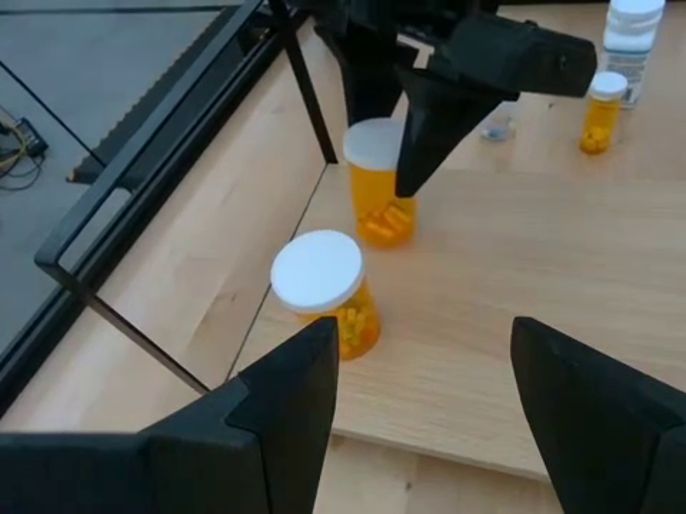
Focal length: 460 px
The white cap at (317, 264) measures 4.5 cm across.
